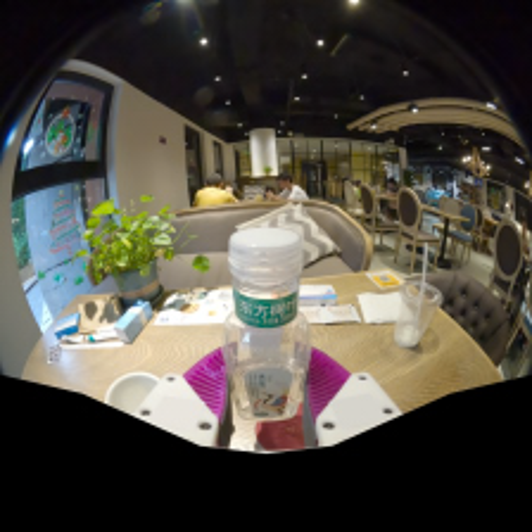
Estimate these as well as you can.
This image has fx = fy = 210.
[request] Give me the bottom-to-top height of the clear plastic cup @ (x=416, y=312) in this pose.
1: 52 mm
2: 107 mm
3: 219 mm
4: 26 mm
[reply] 2
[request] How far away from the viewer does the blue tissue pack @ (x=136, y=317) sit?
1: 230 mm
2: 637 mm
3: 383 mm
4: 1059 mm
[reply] 3
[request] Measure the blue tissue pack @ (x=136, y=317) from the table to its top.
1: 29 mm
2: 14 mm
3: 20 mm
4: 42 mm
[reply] 4
